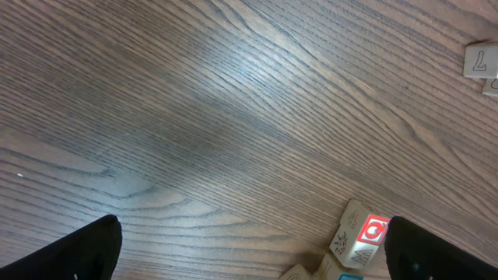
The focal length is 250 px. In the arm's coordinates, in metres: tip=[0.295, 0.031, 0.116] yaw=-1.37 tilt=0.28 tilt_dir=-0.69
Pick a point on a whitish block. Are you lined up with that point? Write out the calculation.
Whitish block: at (481, 53)
Going straight down, the gripper lands at: (216, 139)
Offset right in the picture ~ 0.241 m
Offset up in the picture ~ 0.074 m
Picture right, in the arm's axes = (cos(yaw), sin(yaw)) = (cos(-1.37), sin(-1.37)) = (0.199, -0.980)
Picture up, in the arm's axes = (-sin(yaw), cos(yaw)) = (0.980, 0.199)
Move = offset right * picture right + offset up * picture up = 0.241 * (0.199, -0.980) + 0.074 * (0.980, 0.199) = (0.120, -0.221) m
New position = tip + move = (0.295, 0.031) + (0.120, -0.221) = (0.415, -0.190) m
Length of the move = sqrt(0.120**2 + (-0.221)**2) = 0.251 m
Lined up (within 0.02 m)? 0.251 >= 0.02, so no
